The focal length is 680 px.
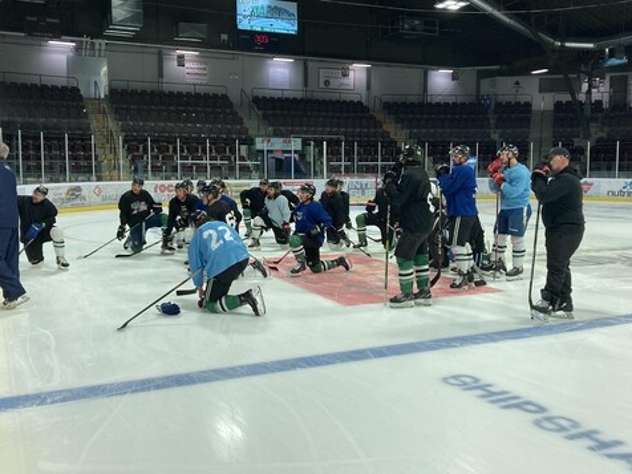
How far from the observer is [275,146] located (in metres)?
21.8

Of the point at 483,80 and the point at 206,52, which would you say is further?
the point at 483,80

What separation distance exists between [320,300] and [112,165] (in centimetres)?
1419

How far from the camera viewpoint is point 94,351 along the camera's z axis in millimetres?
4755

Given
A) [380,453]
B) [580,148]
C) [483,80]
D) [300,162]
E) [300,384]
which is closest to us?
[380,453]

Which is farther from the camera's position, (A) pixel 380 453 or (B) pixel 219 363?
(B) pixel 219 363

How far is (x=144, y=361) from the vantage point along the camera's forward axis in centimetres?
448

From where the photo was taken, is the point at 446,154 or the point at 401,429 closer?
the point at 401,429

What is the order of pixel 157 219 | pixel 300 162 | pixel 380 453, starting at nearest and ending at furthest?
pixel 380 453
pixel 157 219
pixel 300 162

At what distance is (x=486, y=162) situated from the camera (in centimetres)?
2474

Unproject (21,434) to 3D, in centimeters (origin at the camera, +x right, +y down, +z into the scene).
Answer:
(-140, 94, 326)

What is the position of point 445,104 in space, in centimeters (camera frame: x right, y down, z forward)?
(596, -611, 3109)

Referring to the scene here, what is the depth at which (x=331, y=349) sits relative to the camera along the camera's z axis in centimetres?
477

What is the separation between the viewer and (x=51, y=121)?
21.5 metres

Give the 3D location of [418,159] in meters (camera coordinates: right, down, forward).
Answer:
(0.96, -0.71, 6.27)

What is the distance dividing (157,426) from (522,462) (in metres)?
1.73

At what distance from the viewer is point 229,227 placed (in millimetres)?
6019

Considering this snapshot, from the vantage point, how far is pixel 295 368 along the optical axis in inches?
170

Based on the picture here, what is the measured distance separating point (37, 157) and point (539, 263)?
41.4 feet

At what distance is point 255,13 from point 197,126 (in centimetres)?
506

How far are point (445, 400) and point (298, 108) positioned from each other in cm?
2549

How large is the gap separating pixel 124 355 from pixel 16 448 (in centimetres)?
155

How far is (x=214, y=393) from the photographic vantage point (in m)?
3.84
